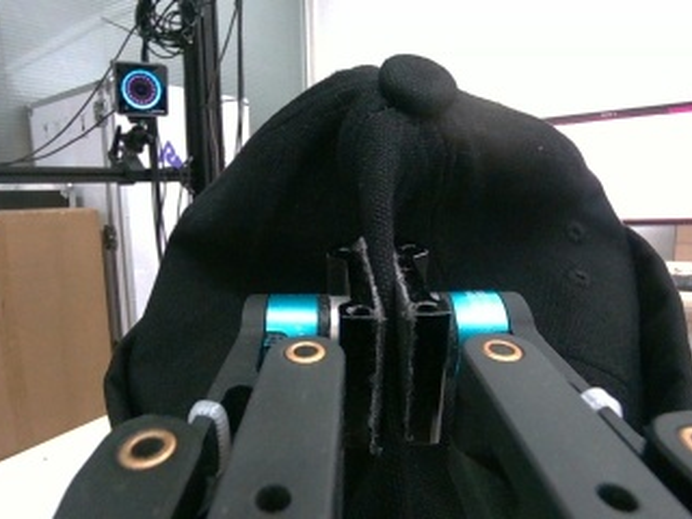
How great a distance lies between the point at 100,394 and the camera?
1.910 meters

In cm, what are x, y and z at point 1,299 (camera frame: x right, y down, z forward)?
(-120.8, 14.0, 158.0)

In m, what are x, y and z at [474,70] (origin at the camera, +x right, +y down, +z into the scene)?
(0.706, -1.044, 2.614)

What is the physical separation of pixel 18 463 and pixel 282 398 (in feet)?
2.174

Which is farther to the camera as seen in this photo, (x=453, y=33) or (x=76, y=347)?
(x=453, y=33)

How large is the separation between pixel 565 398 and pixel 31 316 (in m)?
2.000

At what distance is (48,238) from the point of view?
5.537 feet

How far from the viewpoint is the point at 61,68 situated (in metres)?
2.317

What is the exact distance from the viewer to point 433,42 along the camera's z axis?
8.881ft

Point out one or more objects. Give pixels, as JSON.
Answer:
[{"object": "cap", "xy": [429, 217]}]

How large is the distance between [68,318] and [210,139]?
98.6 cm

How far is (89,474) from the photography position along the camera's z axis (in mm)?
49

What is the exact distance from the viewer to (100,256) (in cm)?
185.1

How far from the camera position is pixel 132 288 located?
1.874m

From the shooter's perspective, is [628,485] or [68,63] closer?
[628,485]

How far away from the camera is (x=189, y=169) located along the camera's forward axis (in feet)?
4.530

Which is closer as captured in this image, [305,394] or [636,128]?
[305,394]

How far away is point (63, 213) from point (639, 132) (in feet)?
6.608
